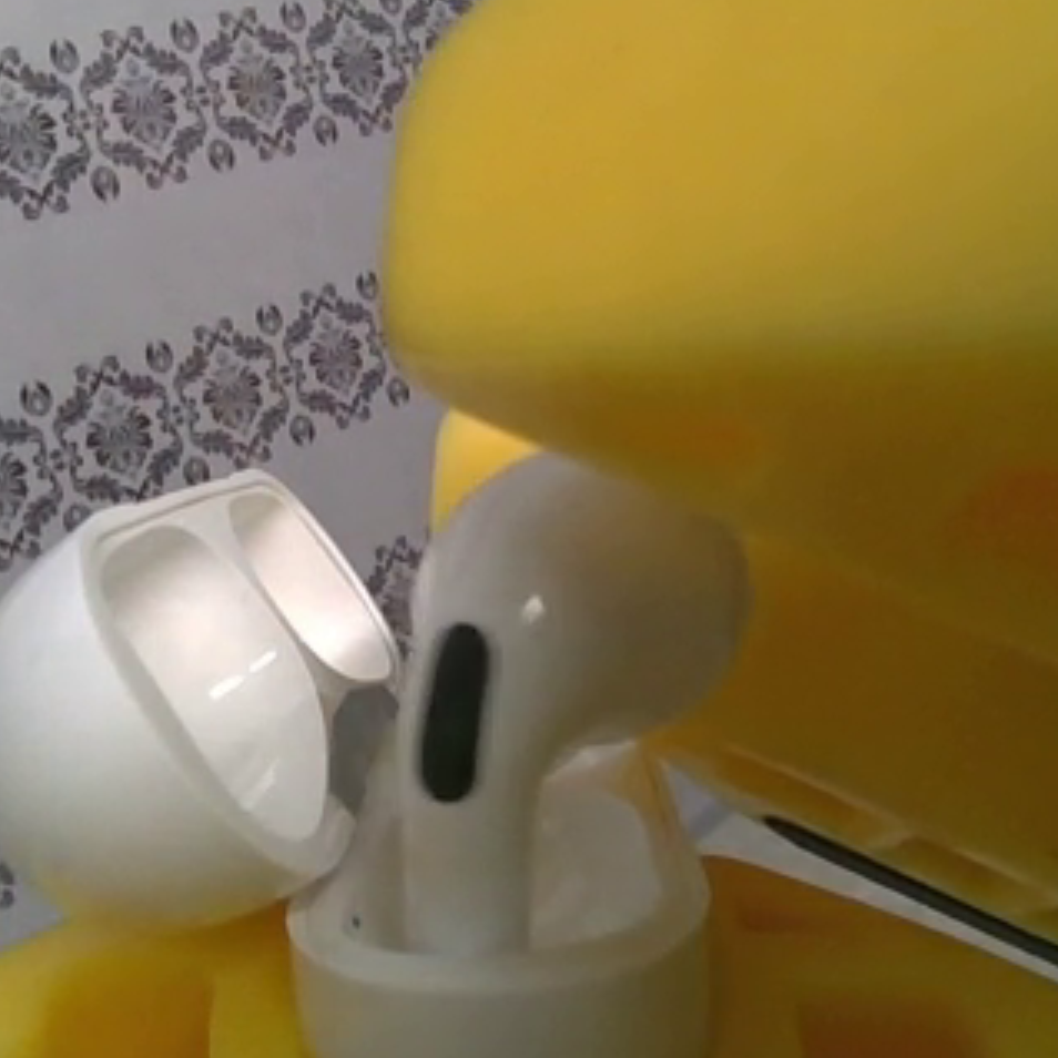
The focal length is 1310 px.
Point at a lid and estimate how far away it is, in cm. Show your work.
Position in the image: (177, 693)
Edges: (126, 503), (232, 916)
Size in pixels = √((232 - 126)² + (916 - 503)²) = 426 px
Physical size ≈ 2.3 cm
Depth = focal length × physical size / size in pixels = 1310 × 2.3 / 426 = 7.1 cm
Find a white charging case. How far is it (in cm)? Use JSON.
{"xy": [497, 1026], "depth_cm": 5.8}
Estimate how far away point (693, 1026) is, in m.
0.063
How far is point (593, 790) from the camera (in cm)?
7.8
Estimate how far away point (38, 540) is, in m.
0.555
